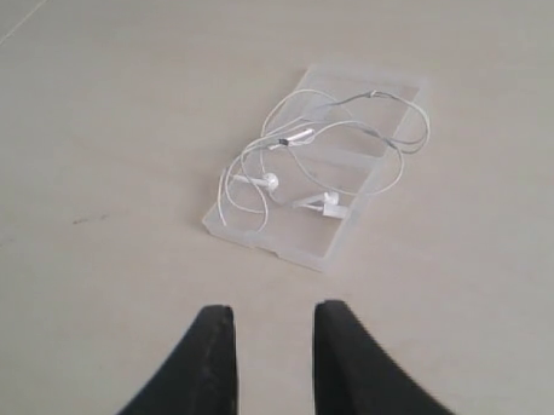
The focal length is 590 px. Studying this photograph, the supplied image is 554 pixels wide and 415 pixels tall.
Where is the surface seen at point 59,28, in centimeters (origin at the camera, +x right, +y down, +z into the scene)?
(-28.3, -23.4, 76.7)

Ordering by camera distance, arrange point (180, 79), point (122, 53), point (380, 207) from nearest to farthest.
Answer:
1. point (380, 207)
2. point (180, 79)
3. point (122, 53)

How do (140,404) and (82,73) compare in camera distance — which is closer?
(140,404)

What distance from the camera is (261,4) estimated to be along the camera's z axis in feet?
2.141

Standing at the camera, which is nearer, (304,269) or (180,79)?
(304,269)

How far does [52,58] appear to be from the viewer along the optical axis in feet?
2.375

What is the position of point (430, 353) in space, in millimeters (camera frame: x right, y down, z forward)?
(91, 87, 364)

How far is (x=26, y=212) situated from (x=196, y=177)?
17.5 cm

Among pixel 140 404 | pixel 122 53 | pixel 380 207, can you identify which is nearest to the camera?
pixel 140 404

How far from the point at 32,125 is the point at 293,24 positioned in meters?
0.305

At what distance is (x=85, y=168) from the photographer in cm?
57.3

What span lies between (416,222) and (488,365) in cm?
11.1

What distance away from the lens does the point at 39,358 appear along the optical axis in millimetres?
453

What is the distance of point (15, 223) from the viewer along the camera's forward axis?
55.7 cm

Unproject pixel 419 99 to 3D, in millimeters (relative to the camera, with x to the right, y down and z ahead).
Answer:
(118, -89, 494)

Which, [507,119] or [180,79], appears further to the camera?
[180,79]

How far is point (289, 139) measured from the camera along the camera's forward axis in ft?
1.651

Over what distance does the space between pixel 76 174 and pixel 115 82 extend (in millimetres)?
131

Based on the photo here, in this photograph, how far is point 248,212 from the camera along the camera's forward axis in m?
0.472

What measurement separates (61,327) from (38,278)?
0.061 meters

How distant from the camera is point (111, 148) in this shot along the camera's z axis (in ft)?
1.898

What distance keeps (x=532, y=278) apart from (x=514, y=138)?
117 mm

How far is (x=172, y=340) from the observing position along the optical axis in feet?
1.395
